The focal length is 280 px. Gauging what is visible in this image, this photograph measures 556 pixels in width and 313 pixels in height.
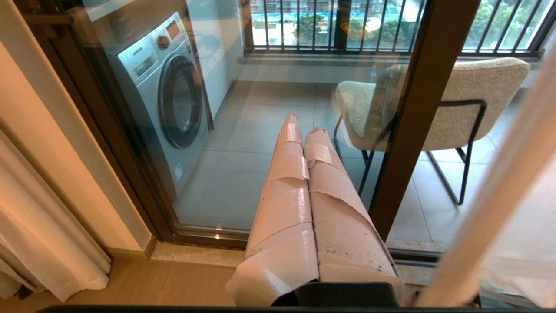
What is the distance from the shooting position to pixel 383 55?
649mm

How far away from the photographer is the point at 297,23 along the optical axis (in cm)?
63.8

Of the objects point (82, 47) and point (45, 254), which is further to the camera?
point (45, 254)

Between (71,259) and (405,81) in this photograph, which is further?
(71,259)

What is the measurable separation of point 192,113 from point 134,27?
0.27m

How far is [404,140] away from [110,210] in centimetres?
102.9

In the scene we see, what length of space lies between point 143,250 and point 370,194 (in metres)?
0.98

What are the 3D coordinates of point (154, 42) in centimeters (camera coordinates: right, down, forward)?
(-32.3, -31.6, 72.6)

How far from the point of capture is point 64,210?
973 mm

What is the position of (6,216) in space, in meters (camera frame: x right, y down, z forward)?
(-0.829, 0.158, 0.851)

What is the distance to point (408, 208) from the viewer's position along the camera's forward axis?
1451 millimetres

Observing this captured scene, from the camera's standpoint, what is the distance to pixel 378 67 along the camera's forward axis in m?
0.67

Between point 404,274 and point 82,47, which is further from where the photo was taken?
point 404,274

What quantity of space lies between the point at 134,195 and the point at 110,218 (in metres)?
0.13

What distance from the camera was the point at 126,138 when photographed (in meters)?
0.90

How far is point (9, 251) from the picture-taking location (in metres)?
1.01

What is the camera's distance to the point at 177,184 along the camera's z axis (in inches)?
44.02

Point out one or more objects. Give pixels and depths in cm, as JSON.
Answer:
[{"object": "door", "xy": [417, 109], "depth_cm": 70.8}]
